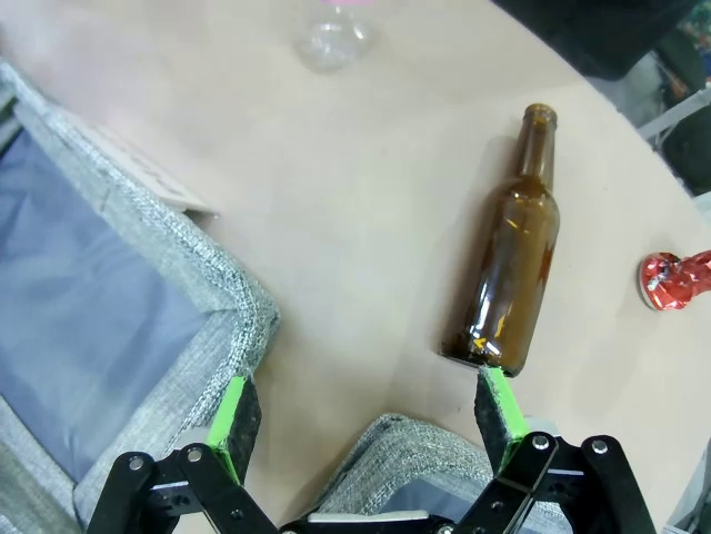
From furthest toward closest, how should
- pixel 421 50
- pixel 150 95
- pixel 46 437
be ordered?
1. pixel 421 50
2. pixel 150 95
3. pixel 46 437

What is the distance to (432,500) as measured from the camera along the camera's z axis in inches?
9.54

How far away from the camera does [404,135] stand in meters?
0.278

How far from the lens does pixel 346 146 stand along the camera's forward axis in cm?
27.1

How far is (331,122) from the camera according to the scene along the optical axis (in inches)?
10.69

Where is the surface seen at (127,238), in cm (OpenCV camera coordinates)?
(-14.5, -2.3, 22.7)

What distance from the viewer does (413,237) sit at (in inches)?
10.60

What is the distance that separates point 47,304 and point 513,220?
1.030 feet

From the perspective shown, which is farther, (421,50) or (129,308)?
(421,50)

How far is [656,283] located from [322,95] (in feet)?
1.024

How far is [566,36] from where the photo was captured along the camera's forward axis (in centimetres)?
32.5

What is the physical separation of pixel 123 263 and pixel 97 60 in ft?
0.604

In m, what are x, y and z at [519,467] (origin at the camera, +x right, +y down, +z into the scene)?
(0.040, 0.047, 0.084)

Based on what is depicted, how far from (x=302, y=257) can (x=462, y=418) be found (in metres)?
0.154

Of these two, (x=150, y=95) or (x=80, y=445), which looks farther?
(x=150, y=95)

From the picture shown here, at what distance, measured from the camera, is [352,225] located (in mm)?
264

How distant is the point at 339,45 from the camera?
28.2 cm

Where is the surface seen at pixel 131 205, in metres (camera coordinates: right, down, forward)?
(-0.096, -0.030, 0.152)

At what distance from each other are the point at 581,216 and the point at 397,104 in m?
0.174

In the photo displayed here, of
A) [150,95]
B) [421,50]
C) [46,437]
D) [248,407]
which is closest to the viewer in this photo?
[248,407]

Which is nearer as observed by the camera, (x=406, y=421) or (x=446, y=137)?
(x=406, y=421)

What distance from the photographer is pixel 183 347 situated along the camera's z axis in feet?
0.746

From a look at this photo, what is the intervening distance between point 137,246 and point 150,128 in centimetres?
9.3
